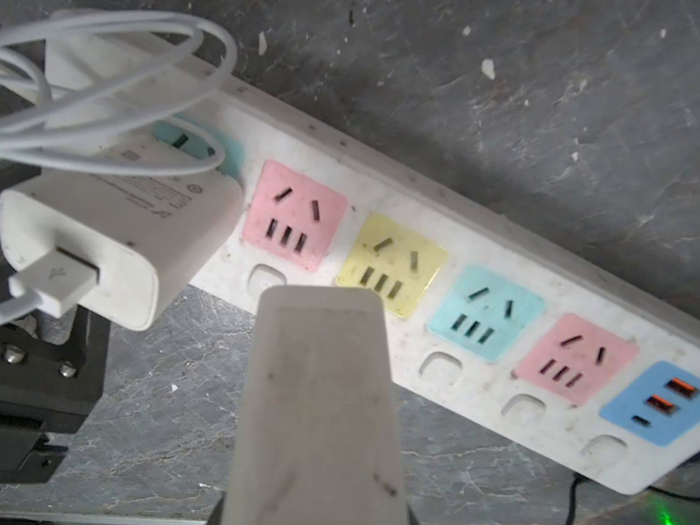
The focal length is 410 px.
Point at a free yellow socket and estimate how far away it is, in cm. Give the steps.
Pixel: (395, 261)
Opposite edges: (353, 246), (429, 285)
Apparent size = √((429 - 353)² + (285 - 246)²) = 85 px
Real size ≈ 3.4 cm
Distance = focal length × real size / apparent size = 410 × 3.4 / 85 = 16.4 cm
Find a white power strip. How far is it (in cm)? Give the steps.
Pixel: (540, 347)
Opposite edges: (410, 389), (499, 216)
Apparent size = √((499 - 410)² + (389 - 216)²) = 195 px
Real size ≈ 8.1 cm
Distance = focal length × real size / apparent size = 410 × 8.1 / 195 = 17.0 cm
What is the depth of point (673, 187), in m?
0.157
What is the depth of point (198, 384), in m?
0.251
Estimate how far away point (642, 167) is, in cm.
15.5
